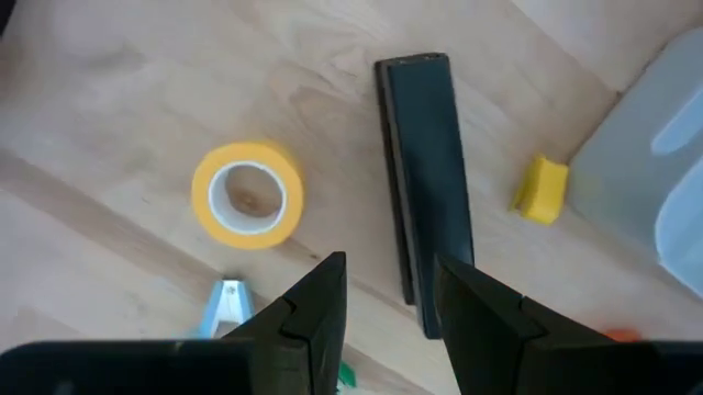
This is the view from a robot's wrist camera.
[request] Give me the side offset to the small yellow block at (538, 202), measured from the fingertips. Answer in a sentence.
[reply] Measured sideways from the fingers, the position of the small yellow block at (538, 202) is 98 mm right.
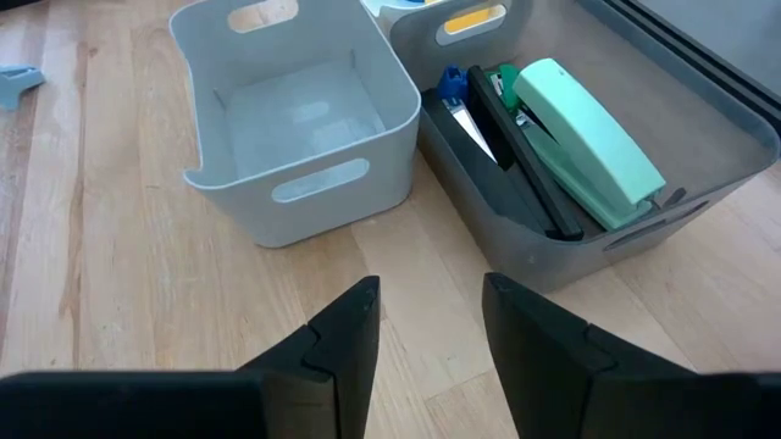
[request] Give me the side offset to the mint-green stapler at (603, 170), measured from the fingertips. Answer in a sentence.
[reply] Measured sideways from the fingers, the position of the mint-green stapler at (603, 170) is 116 mm right.
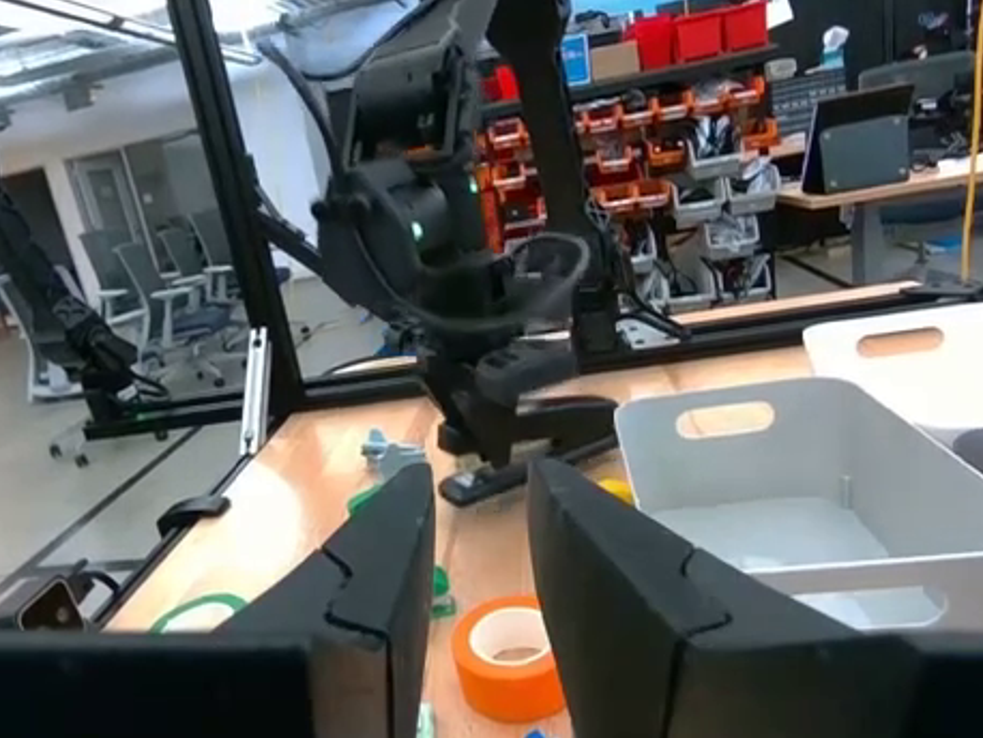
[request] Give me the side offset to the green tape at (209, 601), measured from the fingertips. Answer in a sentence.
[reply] Measured sideways from the fingers, the position of the green tape at (209, 601) is 134 mm left.
